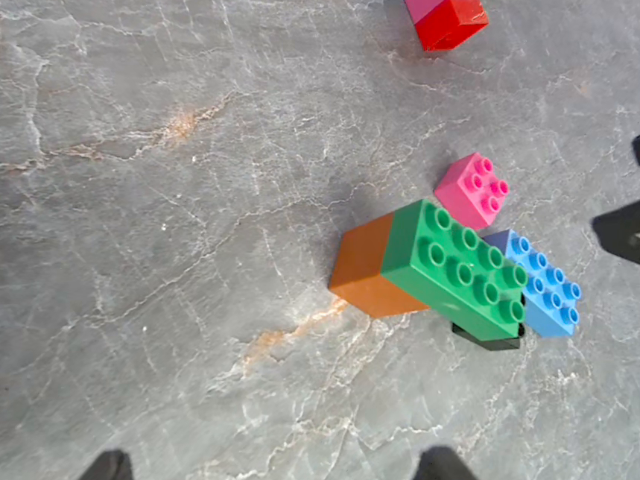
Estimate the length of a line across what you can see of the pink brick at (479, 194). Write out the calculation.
Physical span ≈ 3.8 cm
Endpoints: (446, 173), (501, 208)
Span in the image = √((501 − 446)² + (208 − 173)²) = 65 px
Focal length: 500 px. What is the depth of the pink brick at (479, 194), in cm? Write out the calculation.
Depth = focal length × physical span / span in the image = 500 × 3.8 / 65 = 29.2 cm
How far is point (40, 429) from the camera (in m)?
0.17
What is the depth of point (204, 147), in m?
0.24
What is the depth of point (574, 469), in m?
0.30
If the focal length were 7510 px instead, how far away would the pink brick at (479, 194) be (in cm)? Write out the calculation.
Depth = focal length × physical span / span in the image = 7510 × 3.8 / 65 = 439.0 cm
